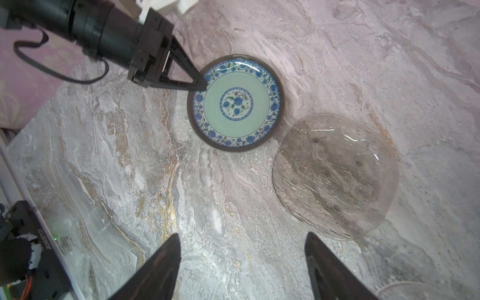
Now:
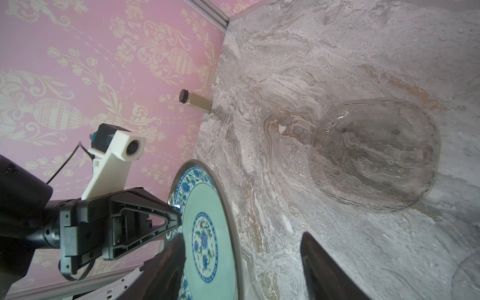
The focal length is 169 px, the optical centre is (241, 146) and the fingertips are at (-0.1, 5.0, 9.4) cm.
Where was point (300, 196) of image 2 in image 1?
[244, 193]
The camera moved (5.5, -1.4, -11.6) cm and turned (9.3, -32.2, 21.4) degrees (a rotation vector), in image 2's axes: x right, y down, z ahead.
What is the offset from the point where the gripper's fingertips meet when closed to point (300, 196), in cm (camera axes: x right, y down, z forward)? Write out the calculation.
Same point in image 1: (244, 193)
Lens distortion: small
Without the rotation = (244, 193) rotated by (-9.3, 32.2, -21.4) degrees = (385, 212)
Parallax in x = 385 - 300 = 85 px
Pixels from centre = 385 - 241 = 144 px
Depth = (focal length * move right - pixels from centre * move ahead) / parallax = (169 * 5.5 - 144 * (-11.6)) / 85 = (929.5 - (-1670.4)) / 85 = 2599.9 / 85 = 30.6 cm
Right of the camera ≈ 10.7 cm
Down from the camera ≈ 8.5 cm
From the fingertips = (right, down, depth) - fingertips = (10.7, 8.5, 30.6) - (-0.1, 5.0, 9.4) = (10.8, 3.5, 21.2) cm
Between the fingers? no
